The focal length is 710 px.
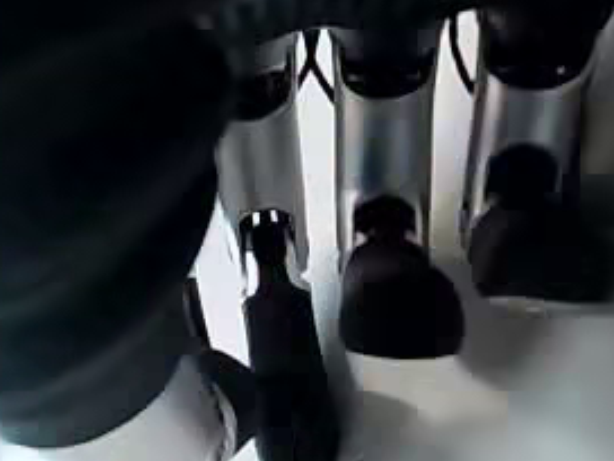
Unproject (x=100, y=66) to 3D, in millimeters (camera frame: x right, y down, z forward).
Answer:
(-20, -15, 69)

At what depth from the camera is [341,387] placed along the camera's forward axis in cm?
15.3

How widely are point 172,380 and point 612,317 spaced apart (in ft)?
0.278

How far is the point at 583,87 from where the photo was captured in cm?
12.6

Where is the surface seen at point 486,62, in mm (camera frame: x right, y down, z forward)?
(29, -27, 124)

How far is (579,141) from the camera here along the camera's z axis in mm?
149

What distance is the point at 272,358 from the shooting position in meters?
0.142

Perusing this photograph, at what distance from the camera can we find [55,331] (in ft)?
0.268

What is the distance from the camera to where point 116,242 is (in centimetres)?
7.9

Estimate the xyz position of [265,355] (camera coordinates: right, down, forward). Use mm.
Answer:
(-9, 26, 143)

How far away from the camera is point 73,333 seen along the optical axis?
0.271ft

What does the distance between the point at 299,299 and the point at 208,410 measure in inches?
1.47

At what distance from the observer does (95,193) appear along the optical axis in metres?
0.073

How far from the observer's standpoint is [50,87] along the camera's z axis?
0.066m
